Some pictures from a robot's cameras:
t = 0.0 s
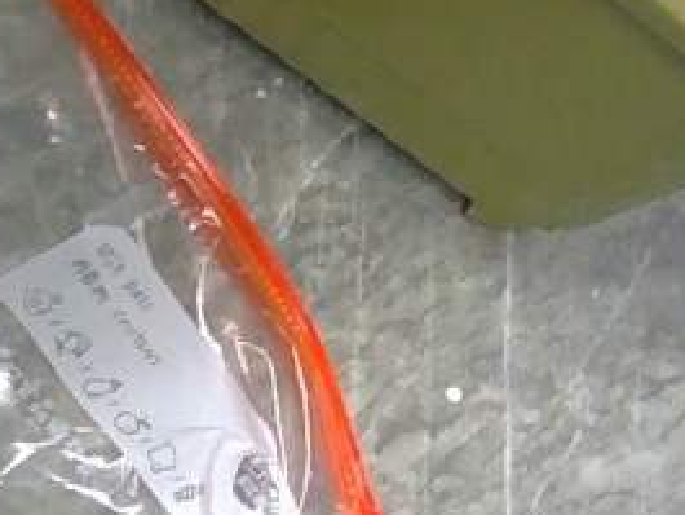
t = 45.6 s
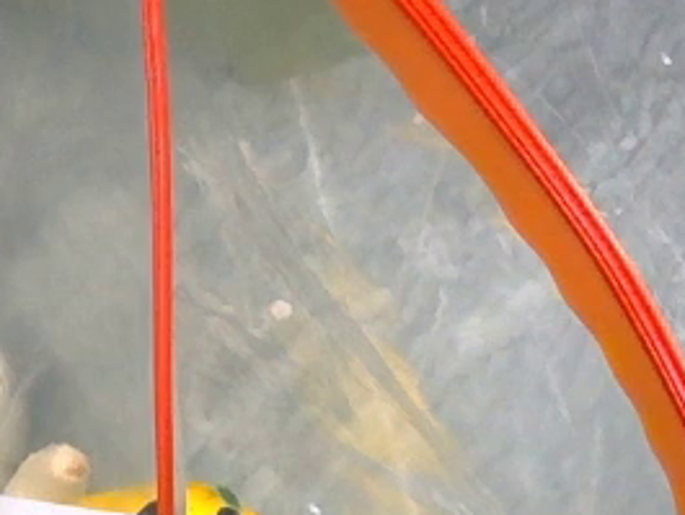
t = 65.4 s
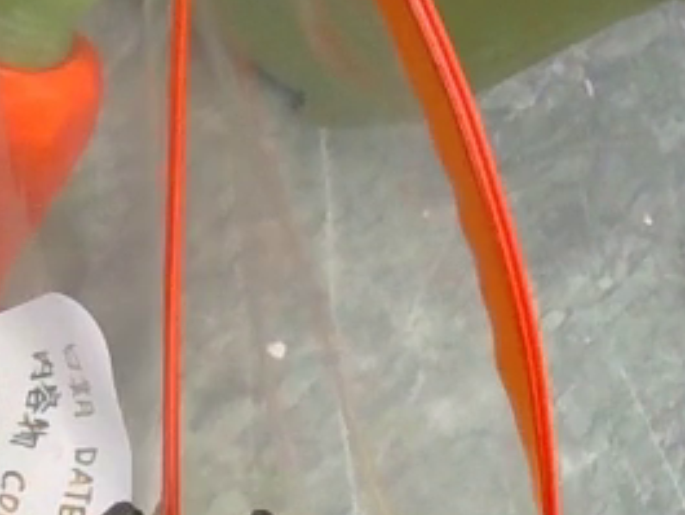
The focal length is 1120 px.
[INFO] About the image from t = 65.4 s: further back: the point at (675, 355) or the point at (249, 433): the point at (675, 355)
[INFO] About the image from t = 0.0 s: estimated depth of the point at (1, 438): 0.364 meters
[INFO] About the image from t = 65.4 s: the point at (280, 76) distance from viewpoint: 0.425 meters
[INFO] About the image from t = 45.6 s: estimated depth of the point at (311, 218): 0.394 meters
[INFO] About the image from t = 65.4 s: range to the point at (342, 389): 0.413 meters
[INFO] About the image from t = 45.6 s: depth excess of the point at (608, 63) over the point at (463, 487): 0.088 meters
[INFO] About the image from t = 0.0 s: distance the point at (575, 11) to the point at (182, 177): 0.157 meters
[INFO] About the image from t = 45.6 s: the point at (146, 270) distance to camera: 0.353 meters
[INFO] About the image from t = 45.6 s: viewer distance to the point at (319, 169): 0.401 meters
